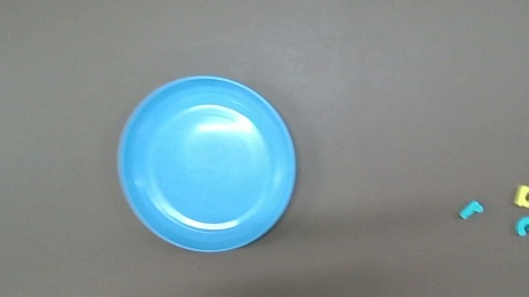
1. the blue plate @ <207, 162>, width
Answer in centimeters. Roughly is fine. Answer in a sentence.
The blue plate @ <207, 162> has a width of 20 centimeters.
